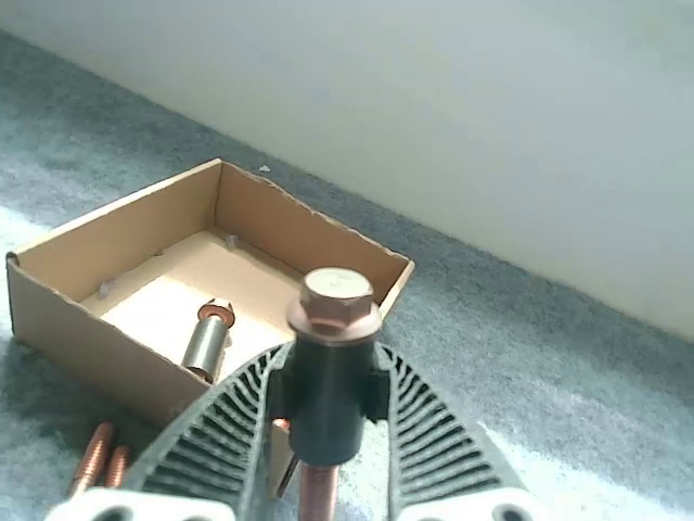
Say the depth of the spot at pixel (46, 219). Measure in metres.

0.307 metres

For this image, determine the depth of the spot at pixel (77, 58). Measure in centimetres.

48.7 centimetres

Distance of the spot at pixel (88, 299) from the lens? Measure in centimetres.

26.6 centimetres

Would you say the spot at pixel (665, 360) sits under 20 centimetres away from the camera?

no

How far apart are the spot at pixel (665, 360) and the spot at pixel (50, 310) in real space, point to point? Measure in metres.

0.449 metres

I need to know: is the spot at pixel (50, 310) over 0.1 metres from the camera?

yes

